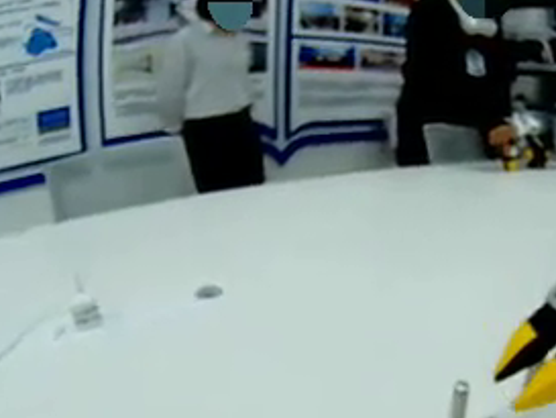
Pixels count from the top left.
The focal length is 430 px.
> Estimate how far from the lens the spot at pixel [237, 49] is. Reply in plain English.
The camera is separated from the spot at pixel [237, 49] by 176 cm.
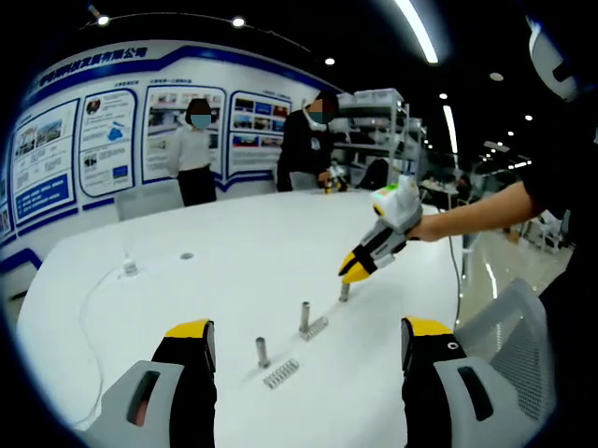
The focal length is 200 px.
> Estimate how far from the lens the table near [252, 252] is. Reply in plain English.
The camera is separated from the table near [252, 252] by 53 cm.
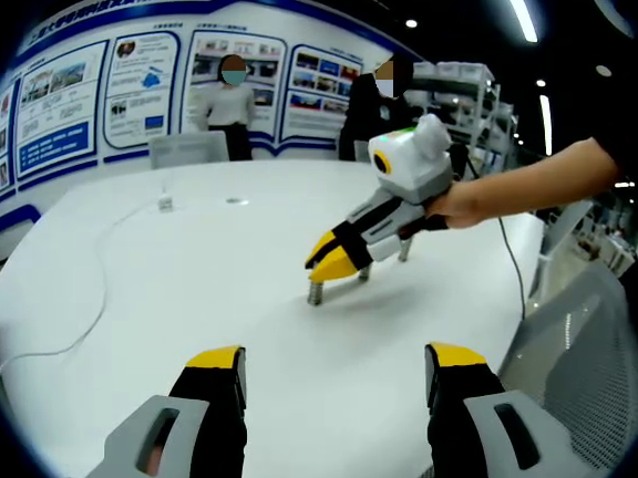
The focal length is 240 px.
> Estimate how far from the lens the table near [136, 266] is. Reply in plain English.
The camera is separated from the table near [136, 266] by 27 cm.
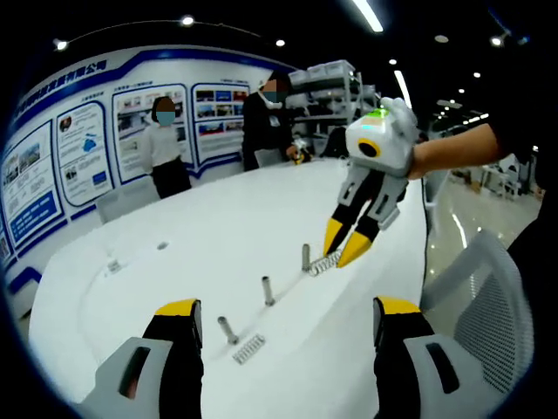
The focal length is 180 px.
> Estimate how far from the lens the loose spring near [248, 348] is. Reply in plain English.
The camera is separated from the loose spring near [248, 348] by 20 cm.
